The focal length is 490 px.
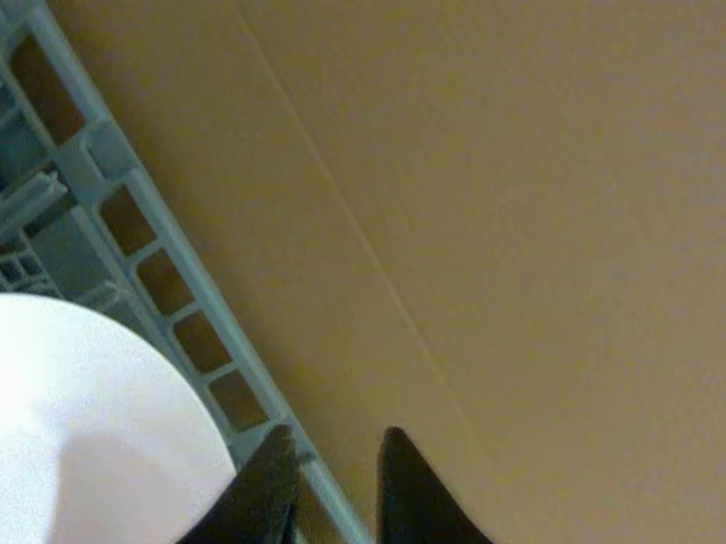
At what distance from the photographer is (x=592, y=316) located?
27.4 centimetres

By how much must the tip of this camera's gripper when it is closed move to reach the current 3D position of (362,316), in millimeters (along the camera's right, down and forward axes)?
(6, -8, 200)

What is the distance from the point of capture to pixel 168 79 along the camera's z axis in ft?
0.918

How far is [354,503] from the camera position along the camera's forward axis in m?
0.317

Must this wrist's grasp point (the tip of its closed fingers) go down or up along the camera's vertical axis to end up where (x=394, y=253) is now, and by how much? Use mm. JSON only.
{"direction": "up", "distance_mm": 45}

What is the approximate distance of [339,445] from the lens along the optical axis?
0.311 metres

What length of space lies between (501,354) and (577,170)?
10.8 centimetres

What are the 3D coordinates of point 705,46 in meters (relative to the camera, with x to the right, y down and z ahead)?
(0.163, -0.108, 0.243)

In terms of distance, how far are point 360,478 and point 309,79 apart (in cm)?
24.5

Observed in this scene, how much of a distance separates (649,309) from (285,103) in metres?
0.228

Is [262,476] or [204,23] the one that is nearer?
[262,476]

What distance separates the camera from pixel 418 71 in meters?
0.262

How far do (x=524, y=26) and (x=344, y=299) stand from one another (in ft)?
0.569

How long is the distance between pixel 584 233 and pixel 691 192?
0.053 meters

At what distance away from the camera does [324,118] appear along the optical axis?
0.274m

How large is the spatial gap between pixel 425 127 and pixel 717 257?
0.534ft

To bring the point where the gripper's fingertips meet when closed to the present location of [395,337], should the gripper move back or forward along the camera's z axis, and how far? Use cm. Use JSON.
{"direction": "forward", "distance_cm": 19.9}

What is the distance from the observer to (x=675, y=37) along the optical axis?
244 millimetres

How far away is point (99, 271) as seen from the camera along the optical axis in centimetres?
26.6

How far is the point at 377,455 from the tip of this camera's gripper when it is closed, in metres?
0.231

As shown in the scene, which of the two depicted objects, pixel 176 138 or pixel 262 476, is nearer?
pixel 262 476

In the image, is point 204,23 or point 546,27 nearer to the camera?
point 546,27

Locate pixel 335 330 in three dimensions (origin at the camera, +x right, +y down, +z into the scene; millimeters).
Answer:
(-17, 35, 298)

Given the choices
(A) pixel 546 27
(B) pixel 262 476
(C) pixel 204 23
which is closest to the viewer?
(B) pixel 262 476

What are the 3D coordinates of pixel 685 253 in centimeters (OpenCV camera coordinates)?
(16.5, -1.0, 26.2)

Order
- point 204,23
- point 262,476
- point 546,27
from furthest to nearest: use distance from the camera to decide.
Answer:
point 204,23 > point 546,27 > point 262,476

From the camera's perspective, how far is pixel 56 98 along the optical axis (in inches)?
10.23
